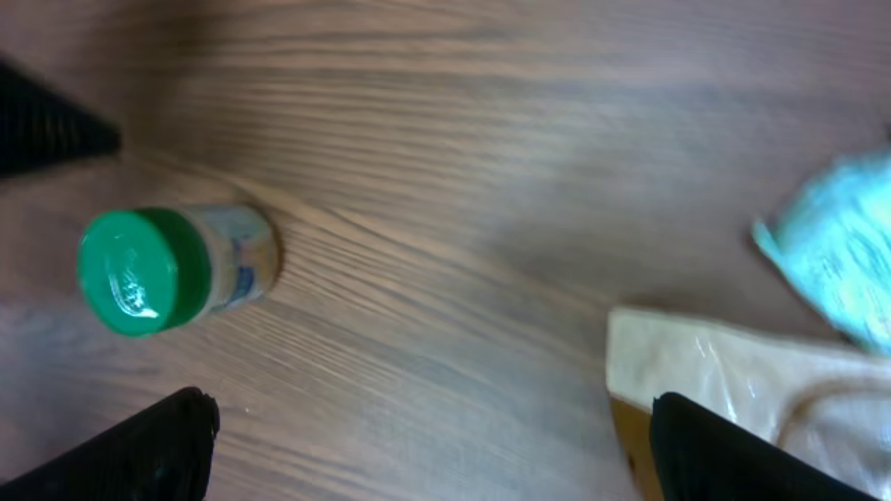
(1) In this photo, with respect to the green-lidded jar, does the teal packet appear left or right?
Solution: right
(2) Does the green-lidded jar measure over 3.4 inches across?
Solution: no
